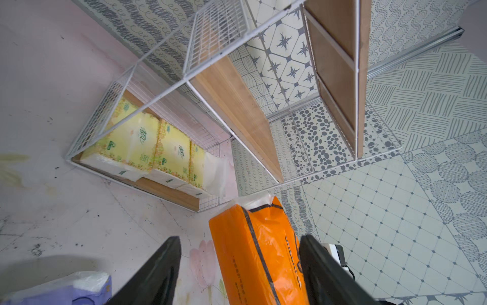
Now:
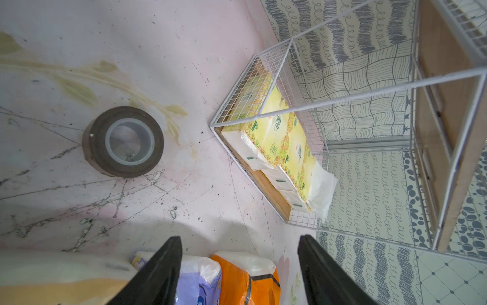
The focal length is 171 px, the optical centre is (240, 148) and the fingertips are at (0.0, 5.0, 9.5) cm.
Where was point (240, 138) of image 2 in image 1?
[97, 160]
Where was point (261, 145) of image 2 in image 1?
[127, 159]
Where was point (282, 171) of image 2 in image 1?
[162, 172]
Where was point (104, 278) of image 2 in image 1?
out of view
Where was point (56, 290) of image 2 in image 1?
out of view
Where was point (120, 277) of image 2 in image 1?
out of view
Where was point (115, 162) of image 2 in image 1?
out of view
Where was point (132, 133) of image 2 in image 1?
out of view
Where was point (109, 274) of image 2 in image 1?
out of view
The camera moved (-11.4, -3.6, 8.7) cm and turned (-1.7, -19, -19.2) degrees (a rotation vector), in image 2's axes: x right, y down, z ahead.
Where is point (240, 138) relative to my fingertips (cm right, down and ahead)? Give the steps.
In image 1: (97, 160)
Lens distortion: small
Corrected for the turn = (97, 160) rotated by (1.7, 19, 19.2) degrees = (178, 122)
Shift in x = 178 − 240 = -62 px
Pixels from centre = 178 − 240 = -62 px
Depth = (focal length × move right − pixels from centre × move ahead) / shift = (171 × (-11.4) − (-62) × 8.7) / (-62) = (-1949.4 − (-539.4)) / (-62) = -1410 / (-62) = 22.7 cm
Right of the camera = (x − centre x) × depth / focal length = (240 − 240) × 22.7 / 171 = 0.0 cm
Down from the camera = (y − centre y) × depth / focal length = (138 − 148) × 22.7 / 171 = -1.3 cm
Offset = (right, down, depth) − fingertips = (0.0, -1.3, 22.7) − (0.0, 5.0, 9.5) = (0.0, -6.3, 13.2) cm
Between the fingers? no
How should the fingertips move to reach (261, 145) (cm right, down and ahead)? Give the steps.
In image 1: (127, 159)
Lens distortion: small
Corrected for the turn = (127, 159) rotated by (1.7, 19, 19.2) degrees = (198, 129)
Shift in x = 198 − 261 = -63 px
Pixels from centre = 198 − 240 = -42 px
Depth = (focal length × move right − pixels from centre × move ahead) / shift = (171 × (-11.4) − (-42) × 8.7) / (-63) = (-1949.4 − (-365.4)) / (-63) = -1584 / (-63) = 25.1 cm
Right of the camera = (x − centre x) × depth / focal length = (261 − 240) × 25.1 / 171 = 3.1 cm
Down from the camera = (y − centre y) × depth / focal length = (145 − 148) × 25.1 / 171 = -0.4 cm
Offset = (right, down, depth) − fingertips = (3.1, -0.4, 25.1) − (0.0, 5.0, 9.5) = (3.1, -5.4, 15.6) cm
Between the fingers? no
